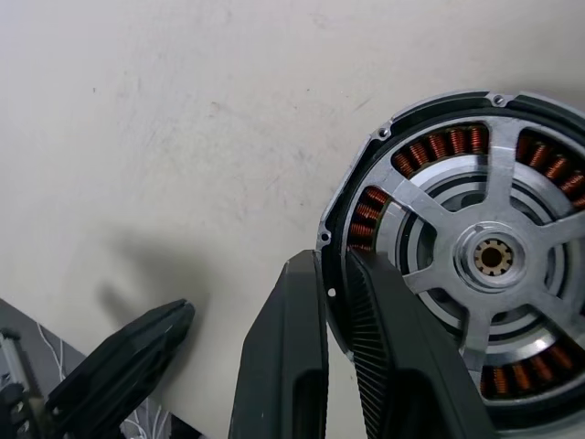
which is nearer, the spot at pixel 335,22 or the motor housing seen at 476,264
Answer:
The motor housing seen at 476,264.
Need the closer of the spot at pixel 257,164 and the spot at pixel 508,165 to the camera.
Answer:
The spot at pixel 508,165.
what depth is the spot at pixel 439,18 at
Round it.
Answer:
Roughly 15 cm.
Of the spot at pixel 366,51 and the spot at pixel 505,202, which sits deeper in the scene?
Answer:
The spot at pixel 366,51.
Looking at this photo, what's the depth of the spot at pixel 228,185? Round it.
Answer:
Roughly 19 cm.
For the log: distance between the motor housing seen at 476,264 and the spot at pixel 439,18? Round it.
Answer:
Roughly 11 cm.
